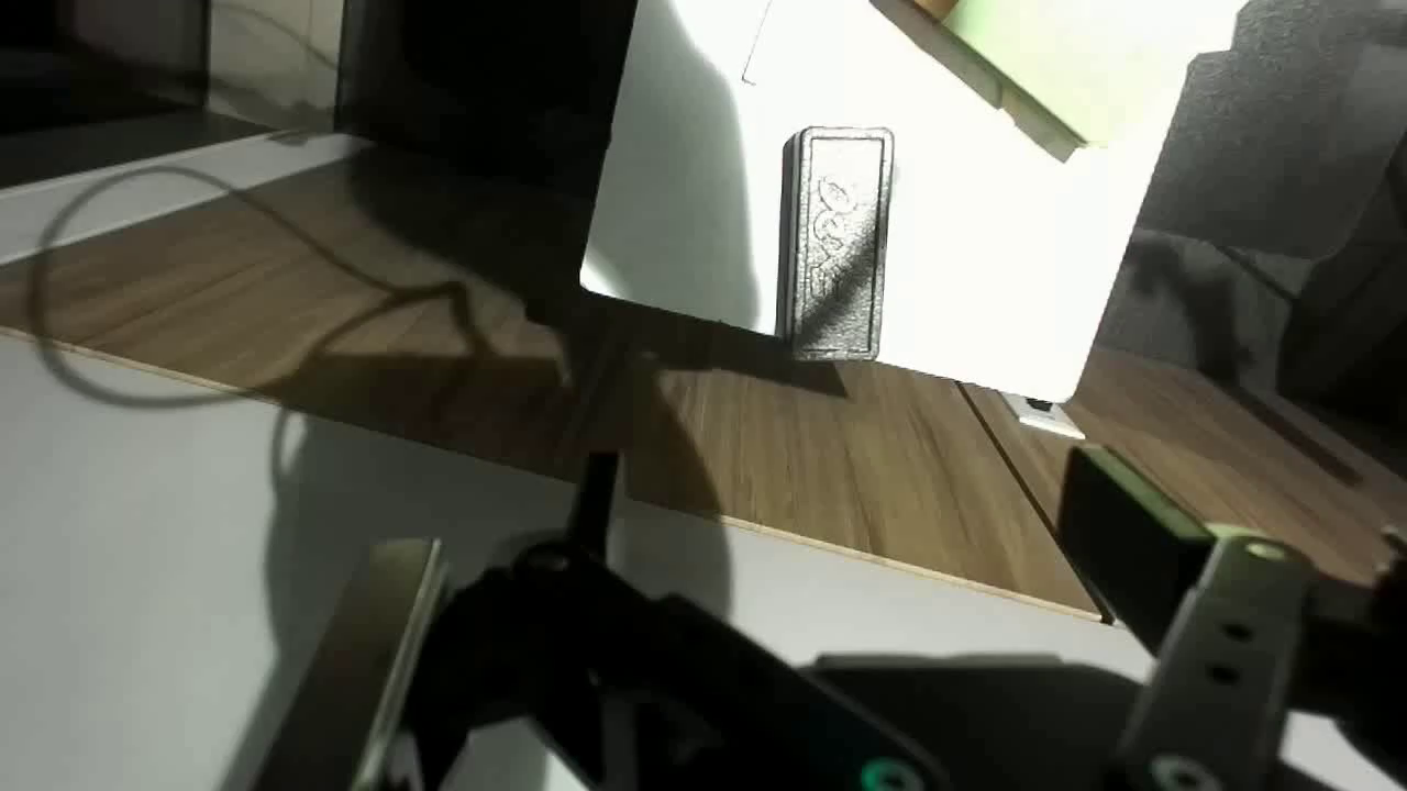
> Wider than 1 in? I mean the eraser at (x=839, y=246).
Yes.
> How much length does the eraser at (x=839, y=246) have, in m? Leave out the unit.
0.130
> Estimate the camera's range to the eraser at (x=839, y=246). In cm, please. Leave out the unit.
46.0
